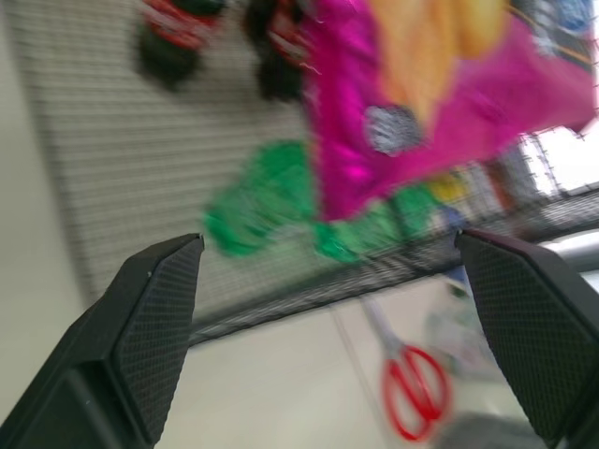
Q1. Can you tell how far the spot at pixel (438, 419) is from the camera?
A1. about 41.2 centimetres

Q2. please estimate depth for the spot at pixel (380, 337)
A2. about 40.9 centimetres

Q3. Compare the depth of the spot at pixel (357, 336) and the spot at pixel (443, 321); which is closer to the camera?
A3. the spot at pixel (357, 336)

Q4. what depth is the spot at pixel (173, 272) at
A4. about 8.1 centimetres

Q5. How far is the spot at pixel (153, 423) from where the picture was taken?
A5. about 6.8 centimetres

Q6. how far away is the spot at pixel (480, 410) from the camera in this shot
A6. about 44.7 centimetres

